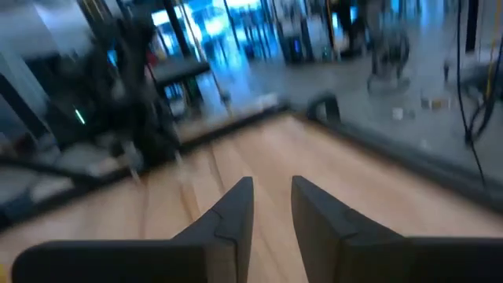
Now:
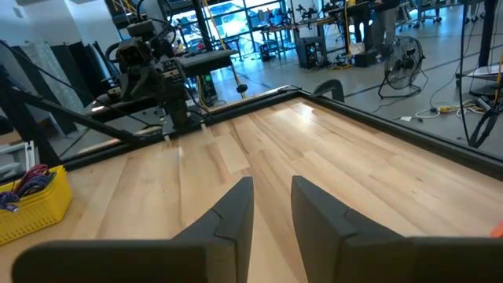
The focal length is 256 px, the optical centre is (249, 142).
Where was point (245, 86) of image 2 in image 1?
[228, 96]
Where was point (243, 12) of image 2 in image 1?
[224, 9]
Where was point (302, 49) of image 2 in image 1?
[286, 45]
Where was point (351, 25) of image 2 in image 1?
[335, 18]
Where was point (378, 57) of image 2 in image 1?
[364, 49]
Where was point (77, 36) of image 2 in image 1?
[52, 46]
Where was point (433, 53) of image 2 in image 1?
[418, 43]
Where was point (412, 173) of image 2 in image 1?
hidden
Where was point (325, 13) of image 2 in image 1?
[308, 7]
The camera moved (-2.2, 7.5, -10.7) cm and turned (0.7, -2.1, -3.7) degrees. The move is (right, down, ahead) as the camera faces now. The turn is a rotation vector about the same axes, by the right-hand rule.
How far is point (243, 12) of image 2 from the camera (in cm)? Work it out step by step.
Same point in image 1: (224, 9)
Lens distortion: small
Without the rotation = (224, 9) rotated by (-0.7, 2.1, 3.7) degrees = (242, 12)
Disparity in x = 242 - 243 = -1 px, too small to triangulate
Depth by eye ≈ 481.6 cm
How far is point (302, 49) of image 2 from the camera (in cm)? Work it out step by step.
Same point in image 1: (286, 45)
Lens distortion: small
Without the rotation = (286, 45) rotated by (-0.7, 2.1, 3.7) degrees = (302, 51)
Disparity in y = 51 - 49 = 2 px, too small to triangulate
Depth by eye ≈ 504.1 cm
